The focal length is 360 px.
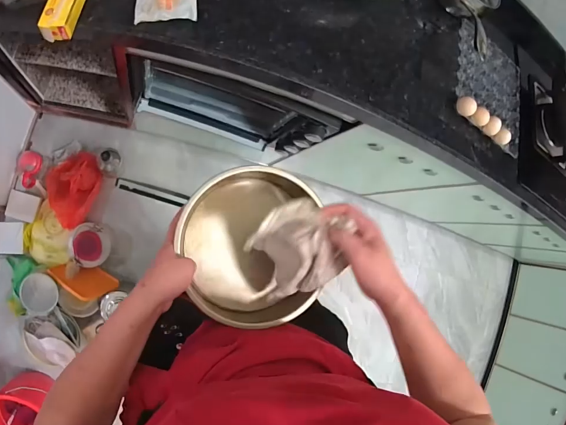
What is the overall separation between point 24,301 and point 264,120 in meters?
0.96

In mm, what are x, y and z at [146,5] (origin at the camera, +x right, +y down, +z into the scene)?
(-199, -333, 471)

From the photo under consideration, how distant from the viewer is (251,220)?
1.751ft

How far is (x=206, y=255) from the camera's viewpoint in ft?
1.71

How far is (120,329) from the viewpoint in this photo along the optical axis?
36.2cm

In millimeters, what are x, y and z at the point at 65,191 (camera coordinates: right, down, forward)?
(-693, -85, 1016)

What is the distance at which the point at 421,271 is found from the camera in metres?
1.66

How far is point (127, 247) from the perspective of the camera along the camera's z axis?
1.18 m

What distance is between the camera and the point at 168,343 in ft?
1.48

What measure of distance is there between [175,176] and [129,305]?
3.235 ft

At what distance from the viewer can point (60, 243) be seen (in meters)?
1.02

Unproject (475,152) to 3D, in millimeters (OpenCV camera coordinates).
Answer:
(442, -149, 742)

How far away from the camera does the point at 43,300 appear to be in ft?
3.11

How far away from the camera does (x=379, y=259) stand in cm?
39.5

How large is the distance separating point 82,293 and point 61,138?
56.7 cm
